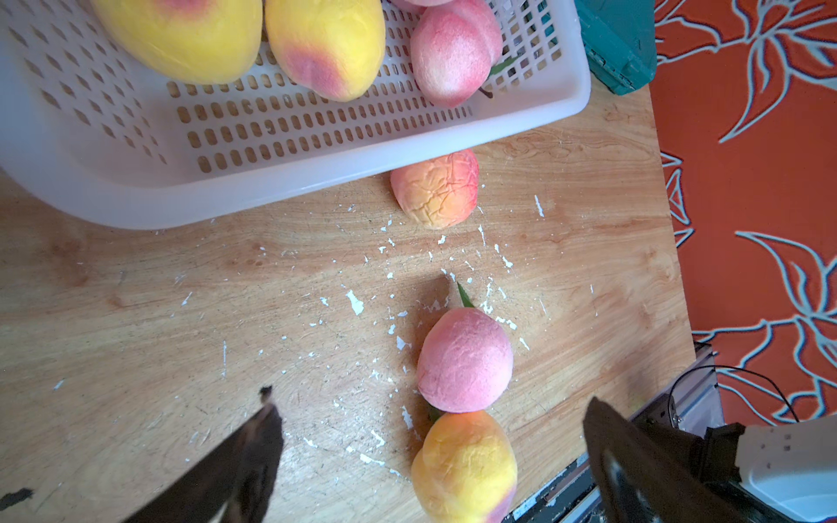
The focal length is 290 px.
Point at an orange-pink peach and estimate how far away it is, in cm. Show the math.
Location: (434, 186)
Opposite edges: (399, 204), (477, 182)
Apparent size = √((477 - 399)² + (204 - 182)²) = 81 px
Physical size ≈ 6.4 cm
Distance = focal length × physical size / apparent size = 290 × 6.4 / 81 = 22.9 cm
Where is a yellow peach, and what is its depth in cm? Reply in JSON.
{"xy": [196, 40], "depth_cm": 14.9}
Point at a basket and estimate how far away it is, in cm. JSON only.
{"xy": [137, 149], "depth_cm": 14.5}
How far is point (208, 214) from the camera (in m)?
0.113
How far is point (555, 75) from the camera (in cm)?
27.3
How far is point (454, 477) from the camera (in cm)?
20.1
